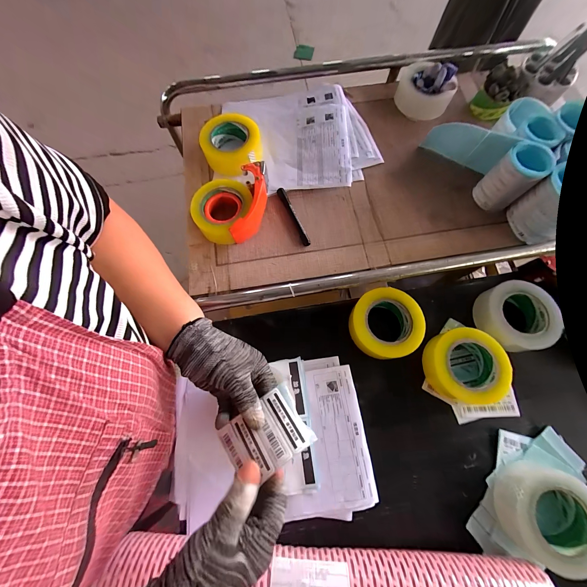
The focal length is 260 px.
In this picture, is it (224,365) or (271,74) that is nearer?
(224,365)

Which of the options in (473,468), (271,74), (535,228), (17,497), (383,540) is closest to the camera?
(17,497)

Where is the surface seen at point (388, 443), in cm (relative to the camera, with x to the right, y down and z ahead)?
(16.0, 25.3, 43.8)

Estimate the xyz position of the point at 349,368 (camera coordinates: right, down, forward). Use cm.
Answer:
(10.1, 13.6, 47.2)

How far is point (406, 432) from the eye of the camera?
44.6cm

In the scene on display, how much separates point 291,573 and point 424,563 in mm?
184

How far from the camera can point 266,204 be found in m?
0.546

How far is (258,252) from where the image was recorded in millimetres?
513

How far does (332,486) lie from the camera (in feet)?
1.358

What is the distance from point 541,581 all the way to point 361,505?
0.774ft

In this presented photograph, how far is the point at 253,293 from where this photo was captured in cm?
44.8

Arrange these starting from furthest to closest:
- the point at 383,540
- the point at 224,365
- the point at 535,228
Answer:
1. the point at 535,228
2. the point at 383,540
3. the point at 224,365

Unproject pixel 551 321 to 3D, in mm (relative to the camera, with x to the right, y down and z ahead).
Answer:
(459, 49, 463)

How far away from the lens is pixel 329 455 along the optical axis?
1.406 ft

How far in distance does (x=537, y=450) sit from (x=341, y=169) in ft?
2.015

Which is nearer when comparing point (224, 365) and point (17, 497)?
point (17, 497)

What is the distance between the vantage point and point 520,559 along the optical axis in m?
0.372

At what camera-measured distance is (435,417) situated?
452 millimetres

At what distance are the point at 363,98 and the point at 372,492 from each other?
0.823 m

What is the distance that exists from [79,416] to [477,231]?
2.194 feet

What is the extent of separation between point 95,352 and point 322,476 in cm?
38.5

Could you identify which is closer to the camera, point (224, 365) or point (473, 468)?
point (224, 365)

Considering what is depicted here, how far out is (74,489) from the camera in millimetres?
195
